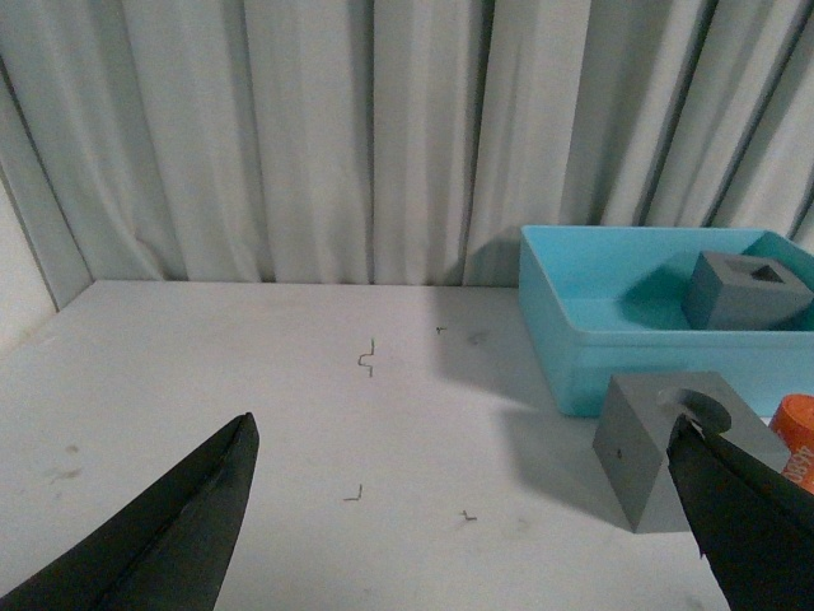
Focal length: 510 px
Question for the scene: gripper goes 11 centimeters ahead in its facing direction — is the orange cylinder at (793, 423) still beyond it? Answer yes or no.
yes

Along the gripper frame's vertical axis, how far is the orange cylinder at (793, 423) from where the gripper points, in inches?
down: 7.2 inches

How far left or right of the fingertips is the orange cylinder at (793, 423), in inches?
right: 10.7 inches

